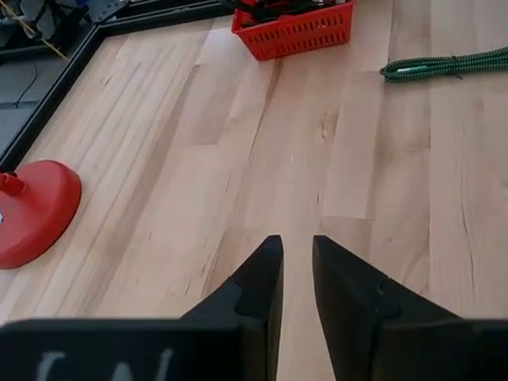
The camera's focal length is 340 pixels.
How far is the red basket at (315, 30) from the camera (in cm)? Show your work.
Real size ≈ 13.6 cm
Edge pixels: (240, 36), (350, 26)
Size in pixels = sqrt((350 - 240)^2 + (36 - 26)^2) = 110 px
Distance = focal length * real size / size in pixels = 340 * 13.6 / 110 = 42.0 cm
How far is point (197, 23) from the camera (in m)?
0.578
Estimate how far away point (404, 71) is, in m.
0.363
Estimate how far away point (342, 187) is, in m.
0.328
